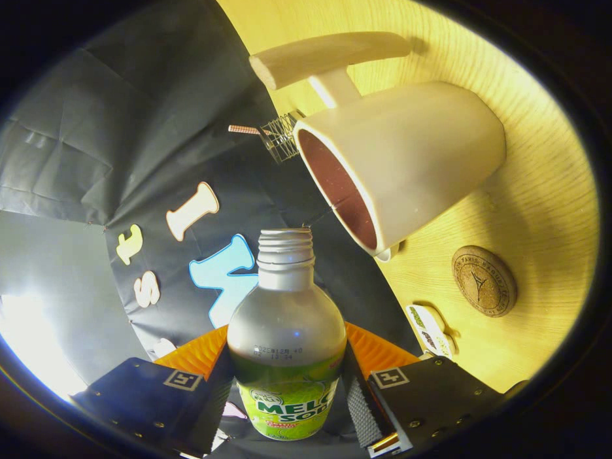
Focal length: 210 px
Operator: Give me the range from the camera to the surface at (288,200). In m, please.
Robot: 0.679 m
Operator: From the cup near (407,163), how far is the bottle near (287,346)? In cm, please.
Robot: 9.4 cm
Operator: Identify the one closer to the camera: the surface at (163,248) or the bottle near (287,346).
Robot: the bottle near (287,346)
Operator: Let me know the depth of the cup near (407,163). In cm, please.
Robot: 6.1 cm
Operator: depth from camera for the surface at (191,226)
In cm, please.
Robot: 75.2 cm
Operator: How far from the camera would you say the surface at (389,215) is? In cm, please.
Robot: 6.5 cm
